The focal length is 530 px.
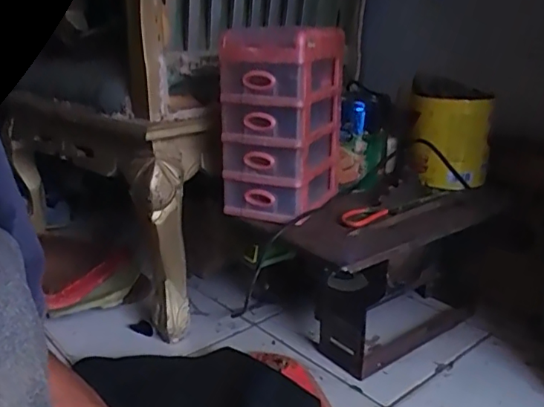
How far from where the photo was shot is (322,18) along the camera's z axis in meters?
0.940

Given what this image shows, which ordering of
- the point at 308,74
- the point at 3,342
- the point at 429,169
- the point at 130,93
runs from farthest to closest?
1. the point at 429,169
2. the point at 130,93
3. the point at 308,74
4. the point at 3,342

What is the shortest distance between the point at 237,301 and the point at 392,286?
0.936 feet

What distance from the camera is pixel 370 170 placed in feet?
2.951

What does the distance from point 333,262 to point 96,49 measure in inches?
20.44

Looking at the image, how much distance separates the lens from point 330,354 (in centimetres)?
85.0

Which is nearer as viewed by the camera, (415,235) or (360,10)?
(415,235)

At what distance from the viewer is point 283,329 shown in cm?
93.4

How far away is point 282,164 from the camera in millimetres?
737

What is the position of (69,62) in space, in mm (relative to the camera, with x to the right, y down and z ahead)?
(-346, -242, 911)

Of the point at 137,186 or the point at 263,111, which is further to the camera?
the point at 137,186

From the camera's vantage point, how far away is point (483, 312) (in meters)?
0.963

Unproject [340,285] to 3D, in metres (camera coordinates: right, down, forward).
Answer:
(0.102, 0.122, 0.791)

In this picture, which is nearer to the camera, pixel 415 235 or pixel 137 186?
pixel 415 235

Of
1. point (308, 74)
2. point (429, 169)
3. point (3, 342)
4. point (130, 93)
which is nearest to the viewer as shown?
point (3, 342)

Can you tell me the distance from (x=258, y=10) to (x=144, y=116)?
10.19 inches

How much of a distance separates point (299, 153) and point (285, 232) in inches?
4.35

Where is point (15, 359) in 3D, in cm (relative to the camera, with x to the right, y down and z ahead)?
(-10.5, 6.4, 21.7)

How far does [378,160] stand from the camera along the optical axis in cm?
89.7

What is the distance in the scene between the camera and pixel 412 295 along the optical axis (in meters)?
1.036

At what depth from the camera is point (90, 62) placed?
0.870 metres

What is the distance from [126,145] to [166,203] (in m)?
0.110

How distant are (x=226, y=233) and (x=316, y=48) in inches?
17.02
